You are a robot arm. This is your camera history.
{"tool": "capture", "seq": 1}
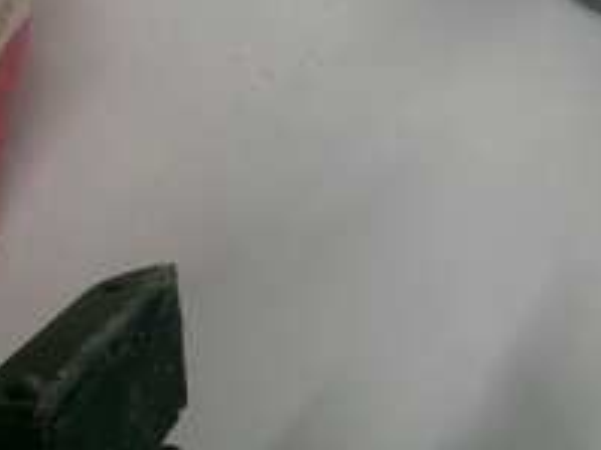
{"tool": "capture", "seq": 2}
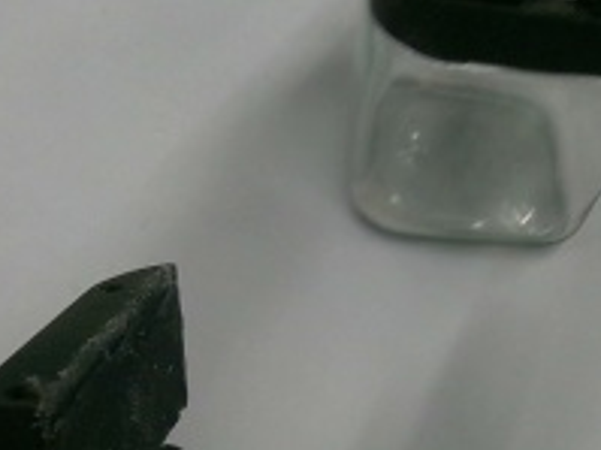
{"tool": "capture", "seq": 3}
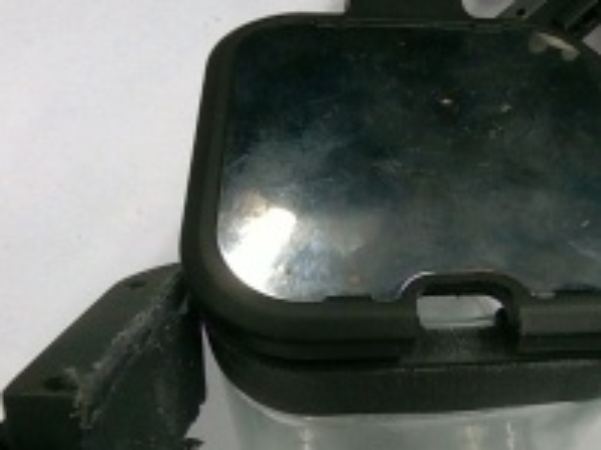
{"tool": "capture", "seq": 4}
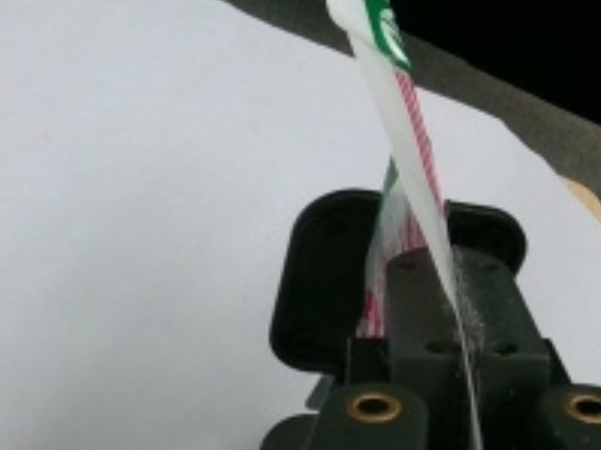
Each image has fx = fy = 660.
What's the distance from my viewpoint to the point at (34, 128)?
Approx. 38.9 cm
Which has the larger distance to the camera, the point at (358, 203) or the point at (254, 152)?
The point at (254, 152)
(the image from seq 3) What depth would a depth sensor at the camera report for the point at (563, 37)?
Approx. 10.3 cm
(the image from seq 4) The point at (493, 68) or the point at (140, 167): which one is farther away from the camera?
The point at (493, 68)
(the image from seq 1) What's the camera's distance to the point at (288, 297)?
Approx. 14.7 cm
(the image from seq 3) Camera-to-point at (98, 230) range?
Approx. 20.8 cm
